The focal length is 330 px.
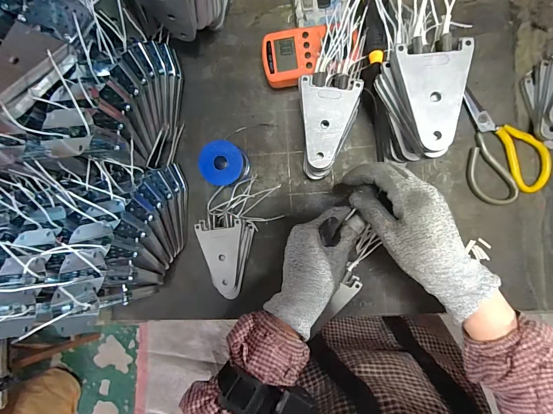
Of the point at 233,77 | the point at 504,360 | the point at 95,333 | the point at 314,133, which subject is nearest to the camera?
the point at 504,360

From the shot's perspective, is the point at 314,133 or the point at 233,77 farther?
the point at 233,77

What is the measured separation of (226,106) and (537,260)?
52.0 centimetres

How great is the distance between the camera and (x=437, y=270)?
0.965 feet

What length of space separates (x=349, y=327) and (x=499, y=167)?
348 mm

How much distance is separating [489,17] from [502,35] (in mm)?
33

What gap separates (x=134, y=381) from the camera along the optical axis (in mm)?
1350

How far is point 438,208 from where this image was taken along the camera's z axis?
301mm

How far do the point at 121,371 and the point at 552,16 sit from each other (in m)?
1.662

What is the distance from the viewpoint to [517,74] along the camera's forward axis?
475mm

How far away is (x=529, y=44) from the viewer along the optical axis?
0.467 metres

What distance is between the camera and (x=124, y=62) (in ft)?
1.231

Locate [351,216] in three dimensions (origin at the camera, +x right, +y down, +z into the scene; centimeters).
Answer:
(8.4, 1.1, 36.5)

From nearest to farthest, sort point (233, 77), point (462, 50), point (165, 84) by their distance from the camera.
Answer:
point (462, 50)
point (165, 84)
point (233, 77)

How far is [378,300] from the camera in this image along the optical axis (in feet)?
1.654

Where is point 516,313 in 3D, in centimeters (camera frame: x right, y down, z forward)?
(21.6, 9.6, 29.5)

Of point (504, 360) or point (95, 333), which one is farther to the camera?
point (95, 333)

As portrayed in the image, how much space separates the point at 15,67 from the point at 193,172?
26.1cm

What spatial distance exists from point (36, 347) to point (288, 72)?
129.0 centimetres

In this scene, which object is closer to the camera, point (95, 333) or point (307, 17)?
point (307, 17)

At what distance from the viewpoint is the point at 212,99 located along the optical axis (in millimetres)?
521

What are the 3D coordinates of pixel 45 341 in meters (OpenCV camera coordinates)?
(-0.817, 0.475, 1.160)

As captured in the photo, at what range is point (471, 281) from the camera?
289 millimetres
